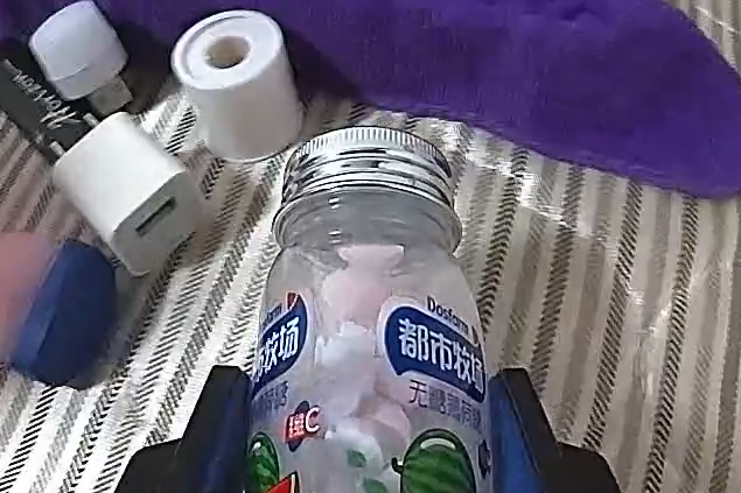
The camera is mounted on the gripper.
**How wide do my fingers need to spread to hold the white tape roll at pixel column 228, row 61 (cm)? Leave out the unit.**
2.6

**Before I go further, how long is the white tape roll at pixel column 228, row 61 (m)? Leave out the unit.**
0.040

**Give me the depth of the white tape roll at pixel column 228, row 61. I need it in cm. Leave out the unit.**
18.5

